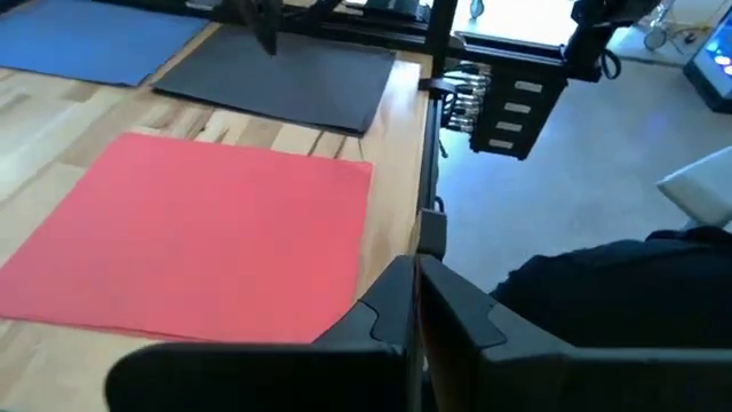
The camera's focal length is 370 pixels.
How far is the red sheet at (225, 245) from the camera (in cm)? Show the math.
Actual size ≈ 30.9 cm
Opposite edges: (42, 224), (356, 260)
Apparent size = sqrt((356 - 42)^2 + (260 - 224)^2) = 316 px
Distance = focal length * actual size / apparent size = 370 * 30.9 / 316 = 36.2 cm
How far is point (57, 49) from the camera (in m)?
0.56
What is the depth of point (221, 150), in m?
0.45
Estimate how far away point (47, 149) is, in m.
0.42
